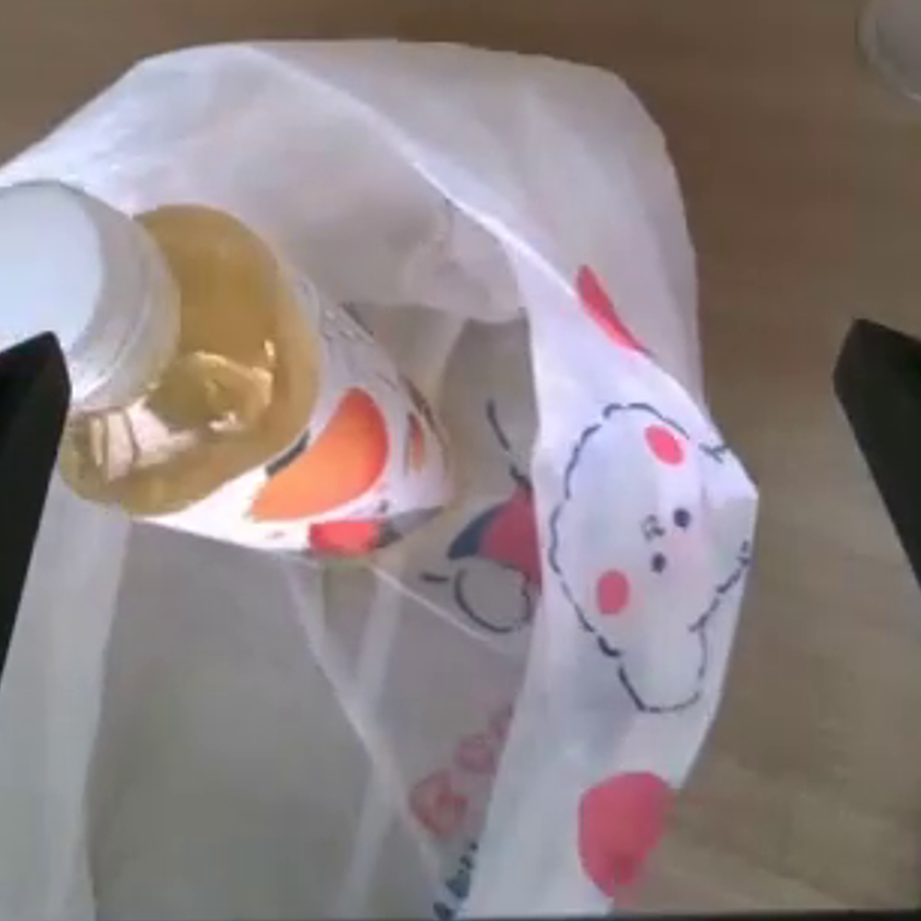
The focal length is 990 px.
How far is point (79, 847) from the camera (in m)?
0.321
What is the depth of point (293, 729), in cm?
31.4
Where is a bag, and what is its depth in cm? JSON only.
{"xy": [383, 735], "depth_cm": 30.3}
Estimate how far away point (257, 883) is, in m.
0.305
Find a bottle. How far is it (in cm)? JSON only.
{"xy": [248, 425], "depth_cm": 20.4}
